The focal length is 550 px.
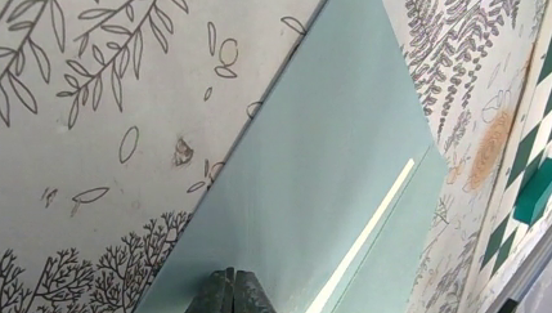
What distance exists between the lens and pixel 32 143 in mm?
91

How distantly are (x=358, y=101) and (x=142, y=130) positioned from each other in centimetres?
8.2

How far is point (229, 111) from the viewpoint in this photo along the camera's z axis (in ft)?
0.421

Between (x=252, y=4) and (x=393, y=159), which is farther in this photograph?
(x=393, y=159)

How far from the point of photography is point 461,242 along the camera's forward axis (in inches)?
13.39

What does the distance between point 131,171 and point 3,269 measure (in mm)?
31

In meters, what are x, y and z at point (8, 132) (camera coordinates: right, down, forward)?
(-0.043, -0.004, 0.087)

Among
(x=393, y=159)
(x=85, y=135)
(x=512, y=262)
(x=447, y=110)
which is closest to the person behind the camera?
(x=85, y=135)

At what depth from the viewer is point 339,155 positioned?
0.578 ft

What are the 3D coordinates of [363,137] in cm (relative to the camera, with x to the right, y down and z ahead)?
(2.8, -0.6, 18.5)

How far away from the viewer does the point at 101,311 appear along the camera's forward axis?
0.385 ft

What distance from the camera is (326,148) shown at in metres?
0.169

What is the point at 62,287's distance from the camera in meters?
0.106

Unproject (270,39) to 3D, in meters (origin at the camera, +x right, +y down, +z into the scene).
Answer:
(-0.001, -0.027, 0.131)

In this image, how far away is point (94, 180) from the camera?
104 millimetres

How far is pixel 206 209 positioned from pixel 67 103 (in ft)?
0.161

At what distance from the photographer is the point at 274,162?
150 mm

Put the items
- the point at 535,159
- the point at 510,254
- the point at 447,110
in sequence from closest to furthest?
the point at 447,110
the point at 535,159
the point at 510,254

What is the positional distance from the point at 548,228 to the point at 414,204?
0.431m

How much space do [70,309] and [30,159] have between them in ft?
0.119

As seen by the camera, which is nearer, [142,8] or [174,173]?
[142,8]

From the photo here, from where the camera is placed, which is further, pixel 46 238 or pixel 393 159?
pixel 393 159

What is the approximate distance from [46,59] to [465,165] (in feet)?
0.779
